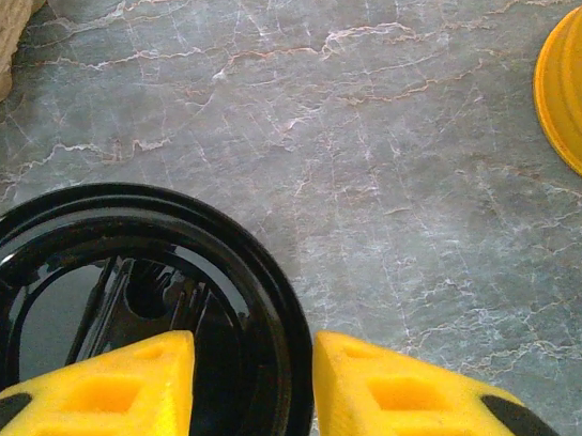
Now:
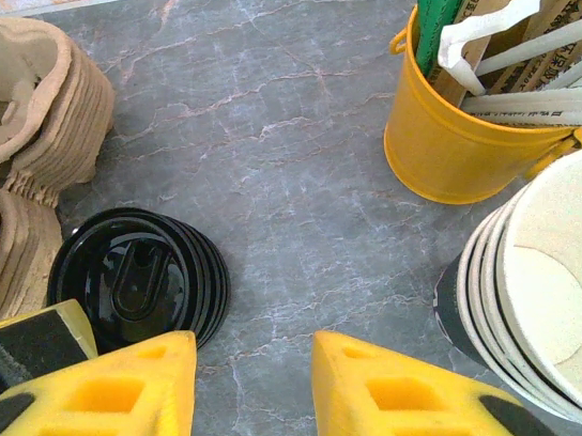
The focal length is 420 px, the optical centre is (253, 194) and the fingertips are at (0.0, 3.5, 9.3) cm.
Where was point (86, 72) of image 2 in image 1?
out of view
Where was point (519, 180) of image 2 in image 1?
out of view
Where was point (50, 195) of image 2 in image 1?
out of view
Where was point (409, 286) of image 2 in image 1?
[561, 328]
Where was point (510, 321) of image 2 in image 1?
out of view
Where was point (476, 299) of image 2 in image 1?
out of view
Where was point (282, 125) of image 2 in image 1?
[363, 34]
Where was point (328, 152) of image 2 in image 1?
[440, 90]
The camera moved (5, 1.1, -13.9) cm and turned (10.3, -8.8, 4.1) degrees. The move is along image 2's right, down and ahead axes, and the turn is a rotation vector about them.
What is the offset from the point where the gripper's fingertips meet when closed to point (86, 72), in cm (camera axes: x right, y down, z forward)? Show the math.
In image 1: out of view, so can't triangulate
Depth by eye: about 27.6 cm
Right of the camera: about -11.1 cm
Down from the camera: about -8.1 cm
From the fingertips = (right, down, depth) - fingertips = (-11.1, -8.1, 27.6) - (0.0, 3.5, 9.3) = (-11.1, -11.6, 18.3) cm
If I closed now, would that point be between the fingertips? no
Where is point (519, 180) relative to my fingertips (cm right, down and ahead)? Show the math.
In image 1: out of view, so can't triangulate
Depth by eye: about 28.1 cm
Right of the camera: about 18.0 cm
Down from the camera: about -1.0 cm
From the fingertips = (right, down, depth) - fingertips = (18.0, -1.0, 28.1) - (0.0, 3.5, 9.3) = (18.0, -4.5, 18.8) cm
If I closed now, would that point be between the fingertips? no
